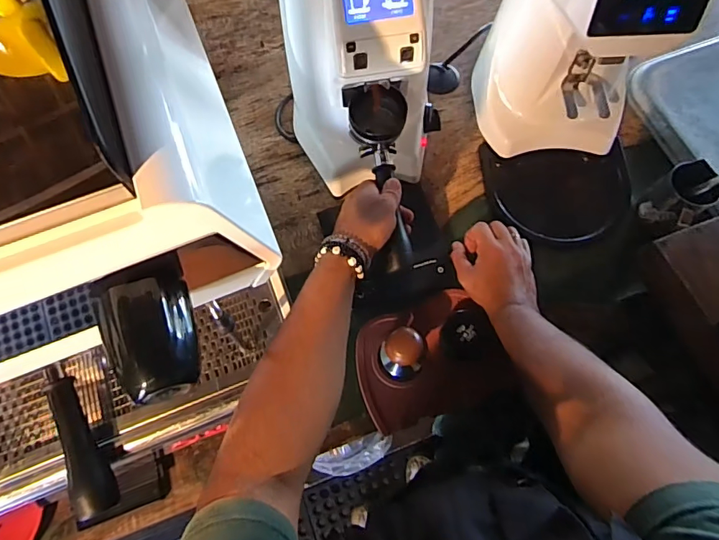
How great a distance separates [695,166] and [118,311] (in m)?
0.68

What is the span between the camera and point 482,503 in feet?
1.30

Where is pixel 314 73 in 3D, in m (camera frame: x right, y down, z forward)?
(-0.055, -0.240, 0.566)

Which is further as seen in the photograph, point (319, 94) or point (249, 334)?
point (319, 94)

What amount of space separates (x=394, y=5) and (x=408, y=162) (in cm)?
27.1

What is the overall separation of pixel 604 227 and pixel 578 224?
0.04 metres

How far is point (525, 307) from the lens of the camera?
58.9 cm

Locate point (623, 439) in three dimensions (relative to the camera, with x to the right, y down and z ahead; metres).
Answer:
(0.196, 0.126, 0.344)

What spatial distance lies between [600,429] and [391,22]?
15.24 inches

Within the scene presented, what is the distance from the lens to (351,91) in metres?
0.55

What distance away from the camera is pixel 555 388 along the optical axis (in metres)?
0.42

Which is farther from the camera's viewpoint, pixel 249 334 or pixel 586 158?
pixel 586 158

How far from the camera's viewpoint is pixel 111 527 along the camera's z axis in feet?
1.82

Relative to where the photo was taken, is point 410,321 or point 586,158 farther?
point 586,158

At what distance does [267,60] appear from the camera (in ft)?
2.64

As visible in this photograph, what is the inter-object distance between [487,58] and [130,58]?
1.906ft

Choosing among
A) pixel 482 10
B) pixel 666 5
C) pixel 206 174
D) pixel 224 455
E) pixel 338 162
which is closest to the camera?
pixel 206 174

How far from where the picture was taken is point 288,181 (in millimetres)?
718

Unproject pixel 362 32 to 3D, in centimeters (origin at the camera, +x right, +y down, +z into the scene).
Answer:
(0.3, -21.5, 41.8)

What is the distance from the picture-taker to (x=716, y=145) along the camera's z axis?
0.69 m

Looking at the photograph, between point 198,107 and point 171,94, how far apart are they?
18mm

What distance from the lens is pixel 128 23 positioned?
253mm

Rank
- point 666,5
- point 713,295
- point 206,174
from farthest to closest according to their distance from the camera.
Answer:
point 713,295 → point 666,5 → point 206,174
